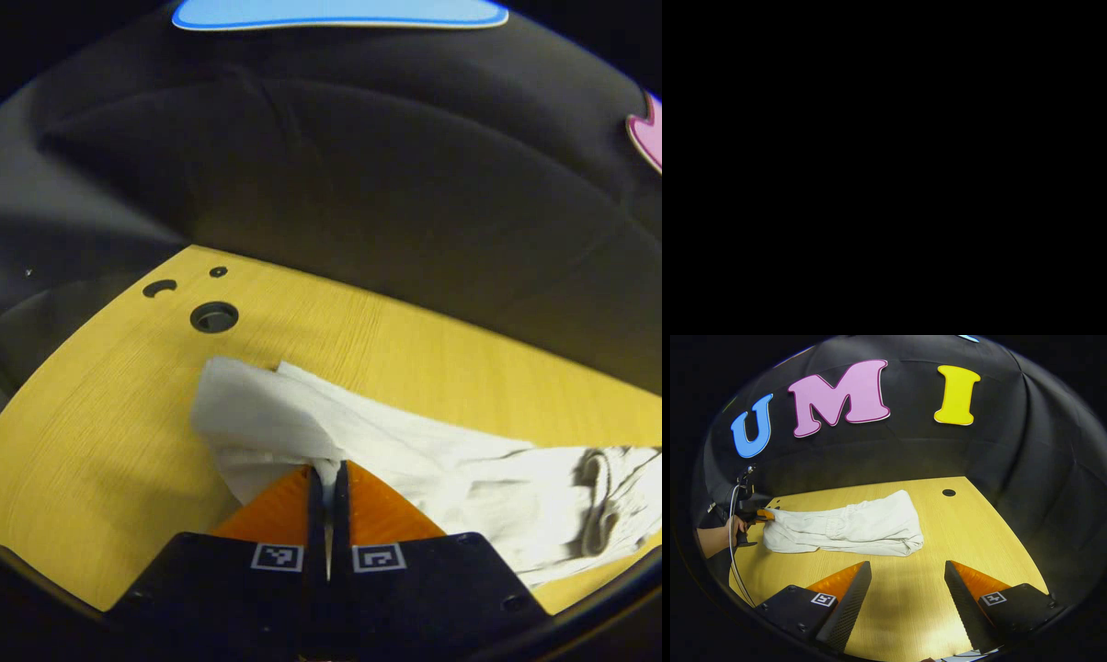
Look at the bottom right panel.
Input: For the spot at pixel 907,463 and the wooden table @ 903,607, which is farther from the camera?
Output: spot at pixel 907,463
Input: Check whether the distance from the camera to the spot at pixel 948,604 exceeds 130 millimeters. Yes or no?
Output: Yes
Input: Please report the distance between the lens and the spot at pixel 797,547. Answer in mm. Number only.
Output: 396
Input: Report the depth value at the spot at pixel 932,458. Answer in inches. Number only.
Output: 22.6
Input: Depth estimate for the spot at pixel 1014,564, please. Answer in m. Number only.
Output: 0.233
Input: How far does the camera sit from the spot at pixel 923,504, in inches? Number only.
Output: 20.5
